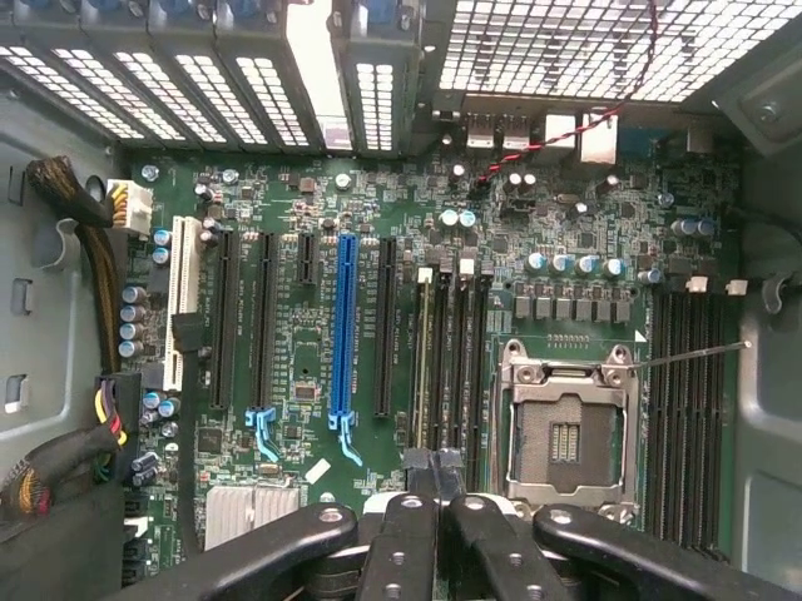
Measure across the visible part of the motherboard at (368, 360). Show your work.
Actual span ≈ 31.8 cm
Edges: (124, 363), (727, 357)
Apparent span = √((727 − 124)² + (363 − 357)²) = 603 px
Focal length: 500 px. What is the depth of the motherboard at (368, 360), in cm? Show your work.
Depth = focal length × actual span ÷ apparent span = 500 × 31.8 ÷ 603 = 26.4 cm
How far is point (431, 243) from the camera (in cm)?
26.2
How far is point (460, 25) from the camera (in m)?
0.177
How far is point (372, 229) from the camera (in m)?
0.261
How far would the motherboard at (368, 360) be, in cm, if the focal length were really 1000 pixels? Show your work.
Depth = focal length × actual span ÷ apparent span = 1000 × 31.8 ÷ 603 = 52.7 cm
